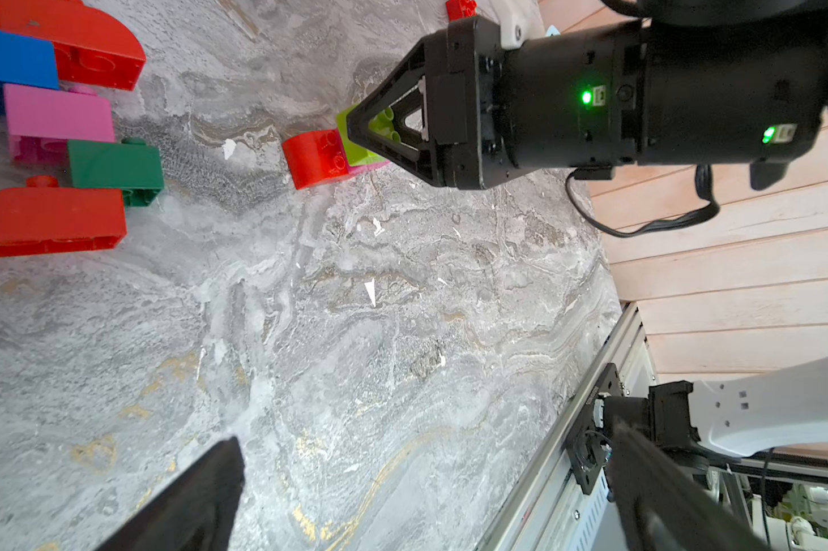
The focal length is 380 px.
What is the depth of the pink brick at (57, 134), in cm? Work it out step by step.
Actual size ≈ 3.0 cm
Opposite edges: (57, 165), (59, 90)
Apparent size = √((59 − 57)² + (165 − 90)²) = 75 px
Distance from the camera = focal length × actual size / apparent size = 380 × 3.0 / 75 = 15.2 cm
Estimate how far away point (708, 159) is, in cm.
14.1
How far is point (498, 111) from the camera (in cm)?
16.7
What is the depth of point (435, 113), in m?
0.165
